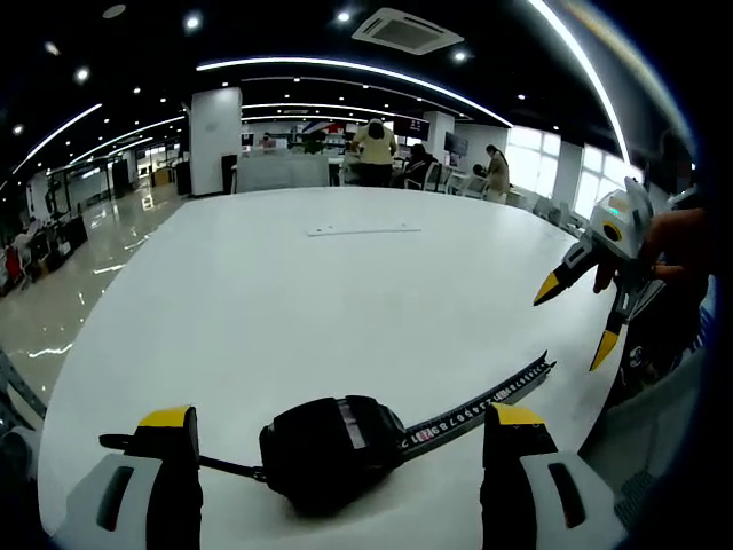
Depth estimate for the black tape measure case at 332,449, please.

9.6 cm.

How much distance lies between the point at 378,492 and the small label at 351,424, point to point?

9.0 cm.

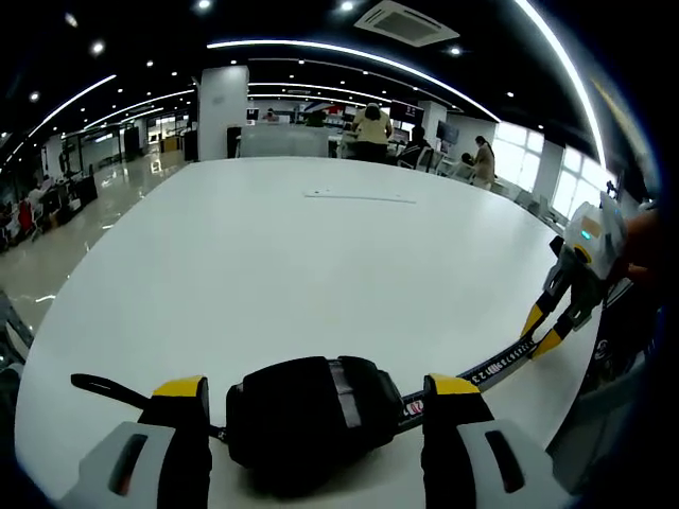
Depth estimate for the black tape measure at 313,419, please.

6.5 cm.

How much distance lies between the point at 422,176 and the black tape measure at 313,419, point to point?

115.1 cm.

